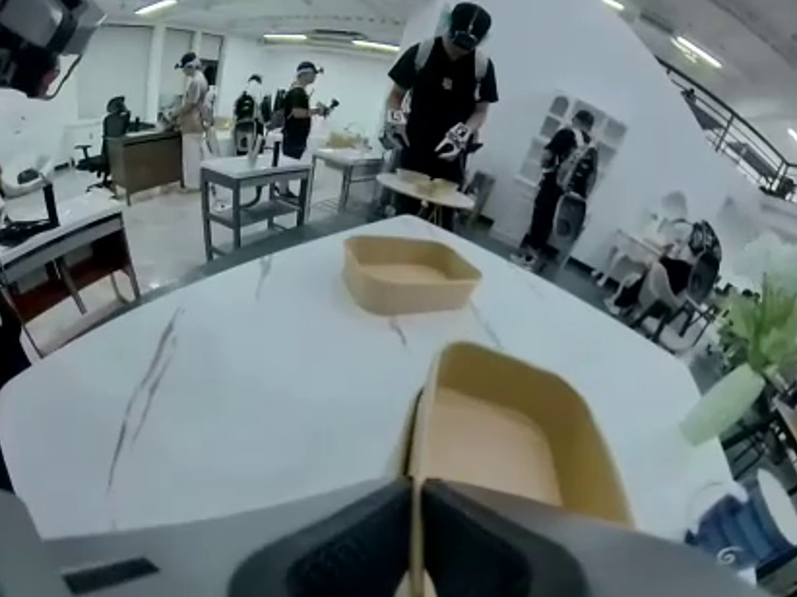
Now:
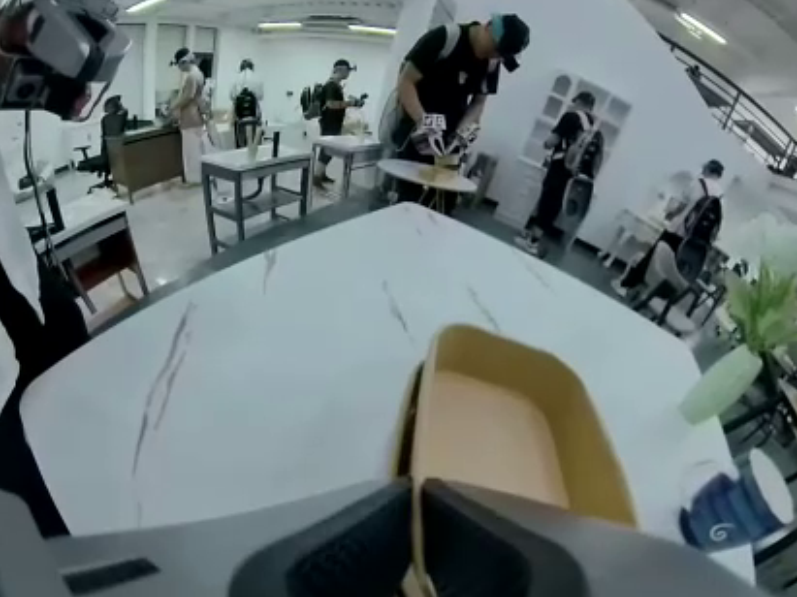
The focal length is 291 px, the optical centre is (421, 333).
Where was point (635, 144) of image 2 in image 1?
[629, 165]
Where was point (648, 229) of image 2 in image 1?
[642, 250]
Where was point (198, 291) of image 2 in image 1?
[188, 295]
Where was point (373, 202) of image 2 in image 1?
[370, 215]
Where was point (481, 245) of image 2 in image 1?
[480, 259]
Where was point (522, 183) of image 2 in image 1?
[518, 202]
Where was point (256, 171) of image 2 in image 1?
[255, 179]
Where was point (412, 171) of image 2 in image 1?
[410, 186]
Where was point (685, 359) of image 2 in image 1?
[683, 378]
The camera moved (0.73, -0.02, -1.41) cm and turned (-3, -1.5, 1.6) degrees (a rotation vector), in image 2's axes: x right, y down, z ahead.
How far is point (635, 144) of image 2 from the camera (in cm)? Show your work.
In image 1: (629, 165)
Lens distortion: too large to triangulate
Depth by eye ~ 258.8 cm
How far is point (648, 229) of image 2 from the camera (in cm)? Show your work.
In image 1: (642, 250)
Lens distortion: too large to triangulate
Depth by eye ~ 293.4 cm
